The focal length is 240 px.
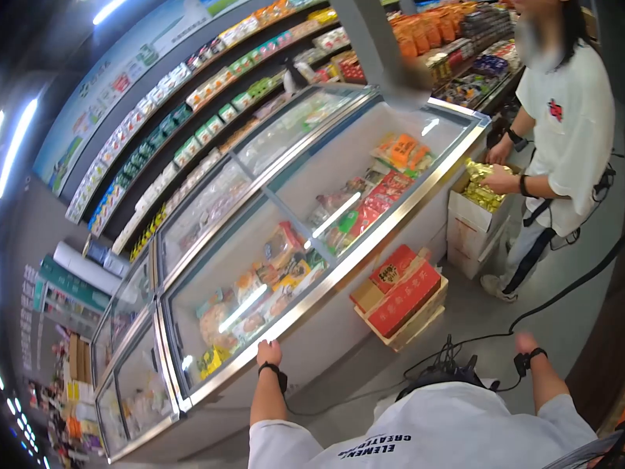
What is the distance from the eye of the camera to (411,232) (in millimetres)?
894

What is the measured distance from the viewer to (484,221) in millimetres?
773

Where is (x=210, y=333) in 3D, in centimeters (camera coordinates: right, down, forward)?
(-56.2, 52.8, 114.1)

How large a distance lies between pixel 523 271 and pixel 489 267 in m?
0.43

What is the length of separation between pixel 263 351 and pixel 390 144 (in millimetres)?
1299

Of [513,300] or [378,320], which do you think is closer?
[378,320]

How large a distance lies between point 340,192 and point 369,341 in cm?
87.6

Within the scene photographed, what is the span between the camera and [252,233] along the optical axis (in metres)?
1.66

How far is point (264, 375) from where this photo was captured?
538 mm

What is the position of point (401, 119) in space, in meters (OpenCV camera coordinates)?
(0.508, -0.673, 1.218)

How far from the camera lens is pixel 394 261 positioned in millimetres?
847

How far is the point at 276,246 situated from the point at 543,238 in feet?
4.16

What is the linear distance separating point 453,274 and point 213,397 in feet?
4.77

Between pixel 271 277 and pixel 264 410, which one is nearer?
pixel 264 410

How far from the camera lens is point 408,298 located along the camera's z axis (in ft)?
2.42

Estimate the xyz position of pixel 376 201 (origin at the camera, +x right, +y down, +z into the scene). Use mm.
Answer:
(358, -186, 1308)

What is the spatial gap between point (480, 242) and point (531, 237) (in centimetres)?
32.9

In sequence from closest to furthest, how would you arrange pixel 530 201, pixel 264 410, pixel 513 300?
pixel 264 410 < pixel 530 201 < pixel 513 300

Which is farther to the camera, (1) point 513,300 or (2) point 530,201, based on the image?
(1) point 513,300

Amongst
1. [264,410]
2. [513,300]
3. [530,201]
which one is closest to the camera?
[264,410]

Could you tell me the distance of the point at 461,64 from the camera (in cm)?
117.2

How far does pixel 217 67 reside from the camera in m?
2.35

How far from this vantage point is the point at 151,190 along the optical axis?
286.2cm
